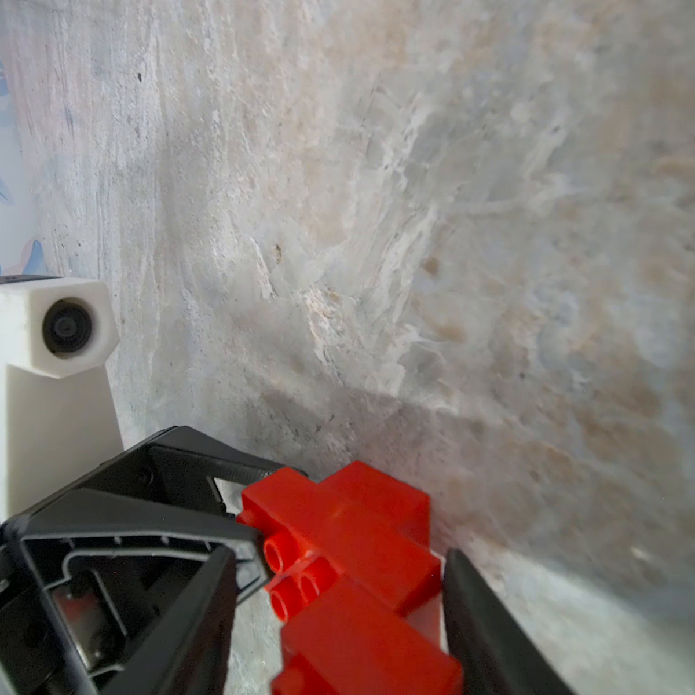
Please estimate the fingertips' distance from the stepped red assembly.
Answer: 0.7 cm
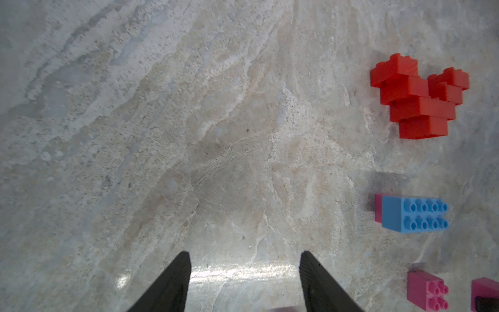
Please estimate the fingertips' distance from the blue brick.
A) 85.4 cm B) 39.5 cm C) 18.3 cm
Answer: C
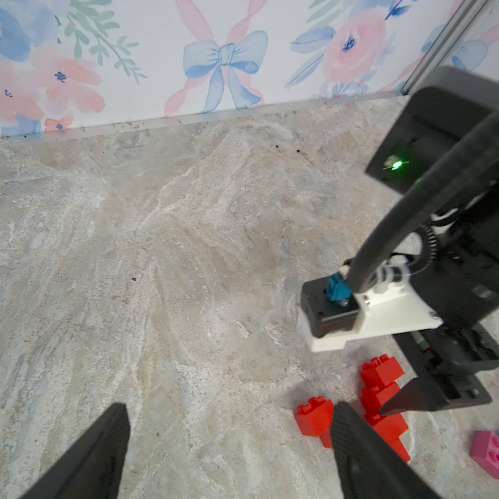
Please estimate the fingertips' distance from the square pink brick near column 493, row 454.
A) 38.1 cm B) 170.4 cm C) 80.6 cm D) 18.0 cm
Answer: A
